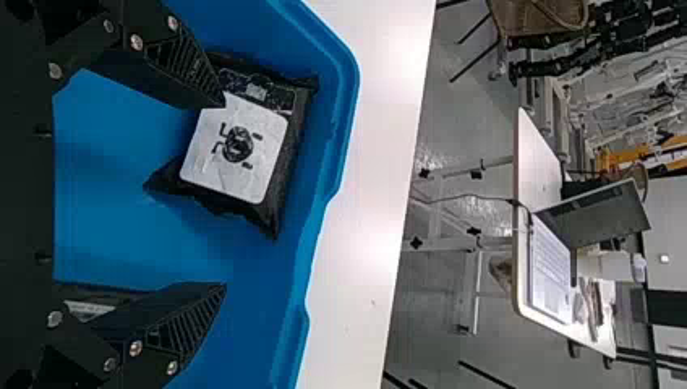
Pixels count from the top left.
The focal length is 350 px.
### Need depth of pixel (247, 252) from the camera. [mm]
264 millimetres

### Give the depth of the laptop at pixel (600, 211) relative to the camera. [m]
0.925 metres

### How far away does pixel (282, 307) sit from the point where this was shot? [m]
0.222 metres

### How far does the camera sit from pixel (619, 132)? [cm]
433.3 centimetres

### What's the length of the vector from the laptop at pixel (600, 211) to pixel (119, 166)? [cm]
107.8 centimetres

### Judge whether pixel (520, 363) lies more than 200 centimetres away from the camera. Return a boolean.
true

